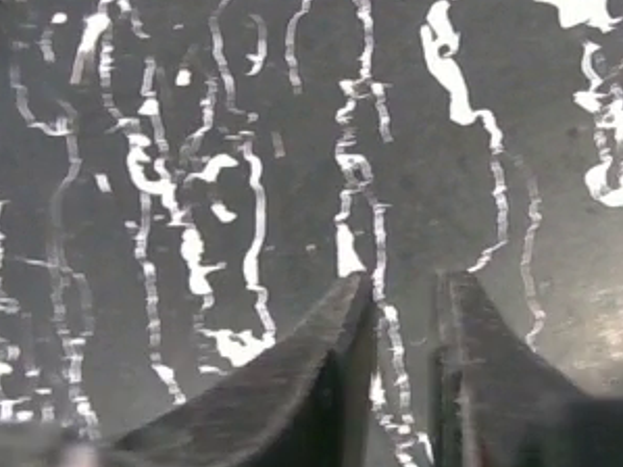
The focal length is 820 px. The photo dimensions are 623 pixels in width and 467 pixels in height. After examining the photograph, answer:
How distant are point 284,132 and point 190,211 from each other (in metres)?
0.053

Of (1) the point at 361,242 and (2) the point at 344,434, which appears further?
(1) the point at 361,242

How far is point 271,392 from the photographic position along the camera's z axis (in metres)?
0.090

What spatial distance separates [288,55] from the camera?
344 millimetres

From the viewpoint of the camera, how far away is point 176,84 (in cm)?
37.2

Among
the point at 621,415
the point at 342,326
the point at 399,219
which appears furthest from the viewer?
the point at 399,219

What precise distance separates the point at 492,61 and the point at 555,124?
3.6 centimetres

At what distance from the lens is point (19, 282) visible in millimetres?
398

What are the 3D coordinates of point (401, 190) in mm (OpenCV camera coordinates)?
(34, -16, 305)

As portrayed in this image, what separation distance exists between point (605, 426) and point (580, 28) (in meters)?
0.272

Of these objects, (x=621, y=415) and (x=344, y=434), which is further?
(x=344, y=434)

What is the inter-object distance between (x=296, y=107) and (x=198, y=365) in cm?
11.0

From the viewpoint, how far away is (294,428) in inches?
3.07

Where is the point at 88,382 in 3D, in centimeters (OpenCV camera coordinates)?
(-9.2, 6.2, 36.6)

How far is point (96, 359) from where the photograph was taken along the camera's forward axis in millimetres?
366

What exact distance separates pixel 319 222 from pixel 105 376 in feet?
0.381

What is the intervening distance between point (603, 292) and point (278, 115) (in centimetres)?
15.2

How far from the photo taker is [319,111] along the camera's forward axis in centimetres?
33.0

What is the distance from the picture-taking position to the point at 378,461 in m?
0.291

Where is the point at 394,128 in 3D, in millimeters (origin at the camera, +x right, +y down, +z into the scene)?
(32, -40, 311)

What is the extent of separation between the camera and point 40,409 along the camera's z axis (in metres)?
0.377

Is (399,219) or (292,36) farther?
(292,36)

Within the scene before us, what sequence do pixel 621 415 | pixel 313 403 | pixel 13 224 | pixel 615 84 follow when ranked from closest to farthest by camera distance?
1. pixel 621 415
2. pixel 313 403
3. pixel 615 84
4. pixel 13 224
